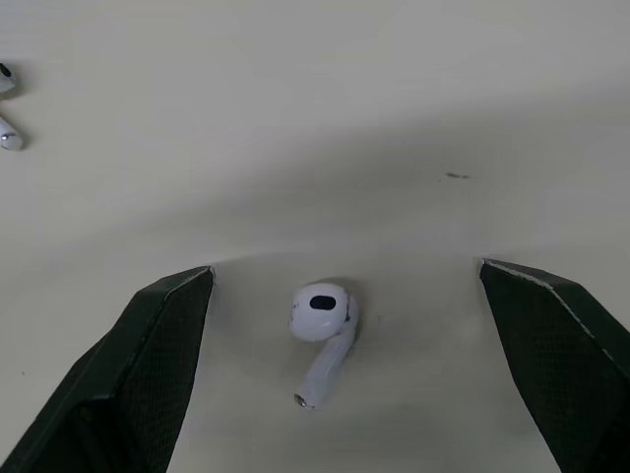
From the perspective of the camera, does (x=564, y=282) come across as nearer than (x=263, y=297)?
Yes

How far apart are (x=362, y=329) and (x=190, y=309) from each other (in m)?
0.05

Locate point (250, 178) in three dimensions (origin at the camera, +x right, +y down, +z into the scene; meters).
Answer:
(-0.018, -0.017, 0.111)

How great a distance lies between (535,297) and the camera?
3.00 inches

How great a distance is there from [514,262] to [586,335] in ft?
0.15

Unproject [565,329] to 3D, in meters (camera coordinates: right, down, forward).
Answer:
(0.045, 0.016, 0.068)

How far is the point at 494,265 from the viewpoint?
0.303 feet

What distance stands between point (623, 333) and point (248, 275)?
0.08m

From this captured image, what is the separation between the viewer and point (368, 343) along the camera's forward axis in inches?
4.13

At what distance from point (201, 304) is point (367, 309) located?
0.04m

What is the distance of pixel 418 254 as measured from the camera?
0.11m

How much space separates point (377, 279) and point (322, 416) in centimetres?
3.9

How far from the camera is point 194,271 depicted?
9.5 centimetres

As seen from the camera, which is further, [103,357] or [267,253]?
[267,253]

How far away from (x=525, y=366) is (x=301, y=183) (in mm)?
71

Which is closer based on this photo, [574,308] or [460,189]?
[574,308]

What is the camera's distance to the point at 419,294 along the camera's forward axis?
4.20 inches

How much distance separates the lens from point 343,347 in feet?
0.34

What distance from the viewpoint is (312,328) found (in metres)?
0.10

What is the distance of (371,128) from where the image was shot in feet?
0.36

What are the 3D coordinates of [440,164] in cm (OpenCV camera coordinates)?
(3.6, -2.1, 10.8)
